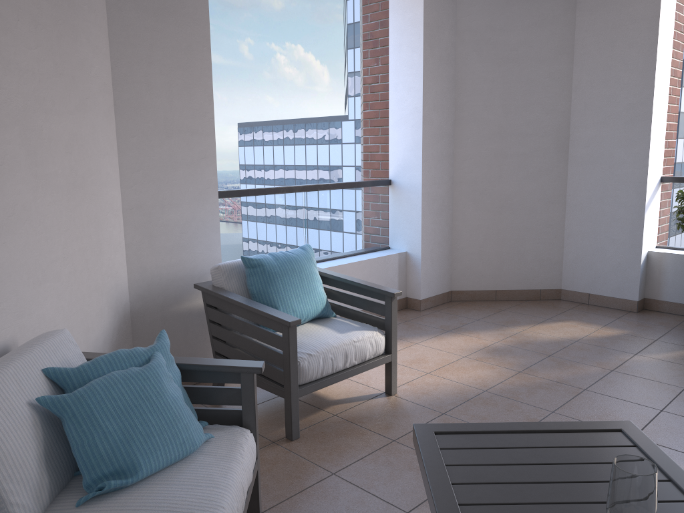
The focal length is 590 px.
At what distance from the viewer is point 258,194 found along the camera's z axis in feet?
13.4

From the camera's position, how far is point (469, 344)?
4.16 m

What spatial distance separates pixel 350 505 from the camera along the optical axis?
2.29 metres

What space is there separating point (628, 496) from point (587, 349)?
10.3 feet

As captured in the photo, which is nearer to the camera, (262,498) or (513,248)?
(262,498)

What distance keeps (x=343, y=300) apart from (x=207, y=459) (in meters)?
1.77

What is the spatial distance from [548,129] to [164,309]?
3.55 m

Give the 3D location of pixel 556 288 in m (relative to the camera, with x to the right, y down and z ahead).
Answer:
(1.93, 0.28, 5.31)

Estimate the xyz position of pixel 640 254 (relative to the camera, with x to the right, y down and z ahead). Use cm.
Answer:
(242, -2, 480)

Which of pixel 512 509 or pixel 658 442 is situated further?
pixel 658 442

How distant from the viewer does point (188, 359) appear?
7.02 feet

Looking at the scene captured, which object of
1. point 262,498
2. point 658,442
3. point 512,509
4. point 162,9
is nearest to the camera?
point 512,509

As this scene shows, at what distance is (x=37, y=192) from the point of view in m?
2.21

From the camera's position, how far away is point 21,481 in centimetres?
153

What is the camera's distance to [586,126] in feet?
16.3

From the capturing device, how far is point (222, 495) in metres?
1.67

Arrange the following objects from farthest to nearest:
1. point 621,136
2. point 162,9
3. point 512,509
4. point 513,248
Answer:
point 513,248
point 621,136
point 162,9
point 512,509

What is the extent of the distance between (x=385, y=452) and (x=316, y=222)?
7.22 feet

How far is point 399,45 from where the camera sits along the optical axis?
480 cm

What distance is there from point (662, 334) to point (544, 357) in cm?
109

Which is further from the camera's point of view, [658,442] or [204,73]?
[204,73]

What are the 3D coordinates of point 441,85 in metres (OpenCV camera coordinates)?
(0.82, -1.40, 4.87)

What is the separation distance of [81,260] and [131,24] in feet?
4.14
